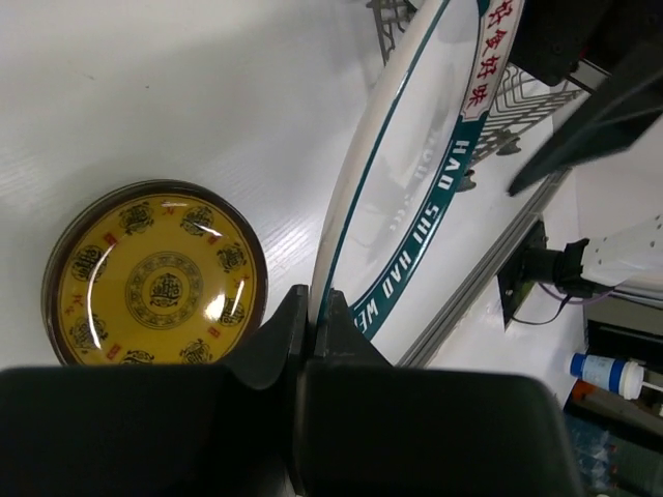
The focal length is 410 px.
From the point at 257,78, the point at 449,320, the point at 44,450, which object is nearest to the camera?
the point at 44,450

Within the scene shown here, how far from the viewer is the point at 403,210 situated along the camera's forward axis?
22.3 cm

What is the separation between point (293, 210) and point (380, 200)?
189 mm

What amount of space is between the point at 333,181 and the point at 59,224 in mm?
237

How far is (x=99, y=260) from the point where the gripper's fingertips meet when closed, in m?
0.169

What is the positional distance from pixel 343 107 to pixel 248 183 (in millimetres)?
135

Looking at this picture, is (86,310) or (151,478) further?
(86,310)

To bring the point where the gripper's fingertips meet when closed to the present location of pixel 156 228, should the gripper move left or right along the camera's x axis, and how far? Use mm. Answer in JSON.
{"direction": "left", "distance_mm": 112}

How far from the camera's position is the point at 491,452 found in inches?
1.13

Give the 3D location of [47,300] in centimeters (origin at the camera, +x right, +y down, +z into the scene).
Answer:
(-15.7, 2.7, 22.2)

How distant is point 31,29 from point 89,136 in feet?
0.202

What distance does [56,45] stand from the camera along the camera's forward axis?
239 millimetres

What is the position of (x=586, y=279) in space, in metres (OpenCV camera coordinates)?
(0.398, 0.042, 0.629)

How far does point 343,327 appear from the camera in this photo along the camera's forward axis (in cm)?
10.4

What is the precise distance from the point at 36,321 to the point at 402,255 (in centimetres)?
22.8

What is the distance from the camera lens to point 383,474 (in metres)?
0.029

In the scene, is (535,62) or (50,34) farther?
(50,34)

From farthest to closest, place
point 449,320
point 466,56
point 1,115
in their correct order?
1. point 449,320
2. point 1,115
3. point 466,56

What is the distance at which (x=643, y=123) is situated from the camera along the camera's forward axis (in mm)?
183

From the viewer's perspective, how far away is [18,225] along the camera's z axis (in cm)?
23.7

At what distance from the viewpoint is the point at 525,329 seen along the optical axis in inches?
31.67

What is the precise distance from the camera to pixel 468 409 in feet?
0.103

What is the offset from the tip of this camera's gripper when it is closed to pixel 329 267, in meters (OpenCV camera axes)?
(0.006, -0.012, -0.031)

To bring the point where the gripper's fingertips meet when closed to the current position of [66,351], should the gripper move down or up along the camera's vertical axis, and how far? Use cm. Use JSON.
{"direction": "down", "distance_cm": 4.0}

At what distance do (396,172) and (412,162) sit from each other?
0.62 inches

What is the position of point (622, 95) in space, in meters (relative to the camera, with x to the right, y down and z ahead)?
(0.109, -0.059, 0.150)
